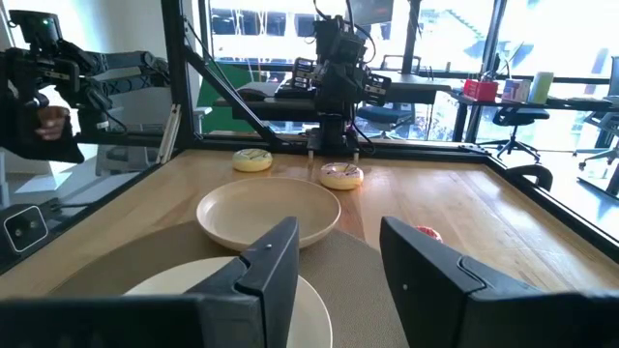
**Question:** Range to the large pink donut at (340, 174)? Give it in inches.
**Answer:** 22.8 inches

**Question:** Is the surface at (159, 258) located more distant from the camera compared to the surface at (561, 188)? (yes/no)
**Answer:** no

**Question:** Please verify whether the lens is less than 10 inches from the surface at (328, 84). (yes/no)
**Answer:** no

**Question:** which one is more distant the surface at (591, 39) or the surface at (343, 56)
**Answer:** the surface at (591, 39)

